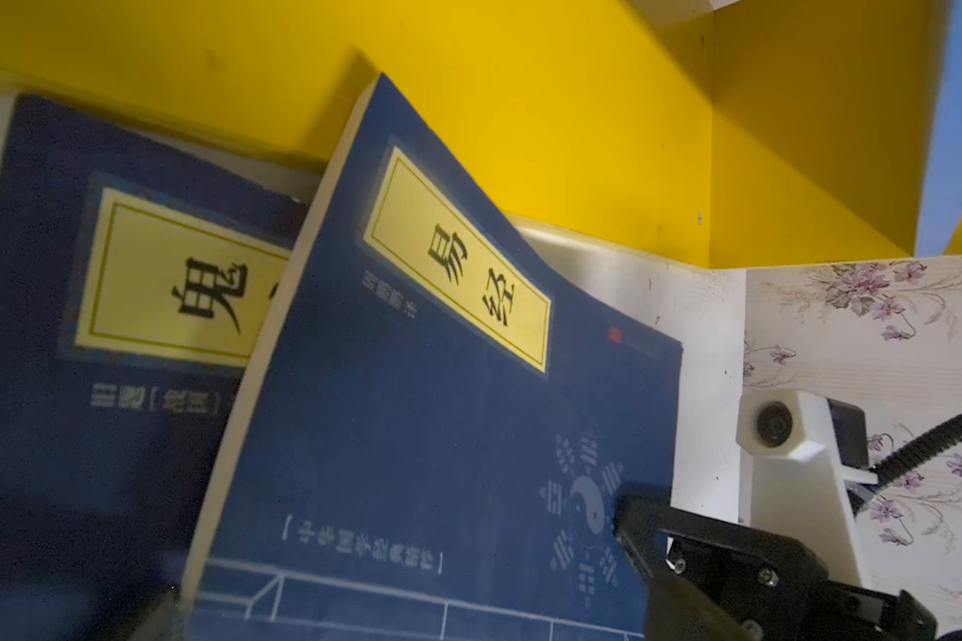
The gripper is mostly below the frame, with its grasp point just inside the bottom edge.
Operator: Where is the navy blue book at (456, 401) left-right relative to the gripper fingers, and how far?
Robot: 0.5 inches right
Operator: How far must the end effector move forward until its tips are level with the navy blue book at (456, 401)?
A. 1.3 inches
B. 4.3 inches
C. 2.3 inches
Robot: C
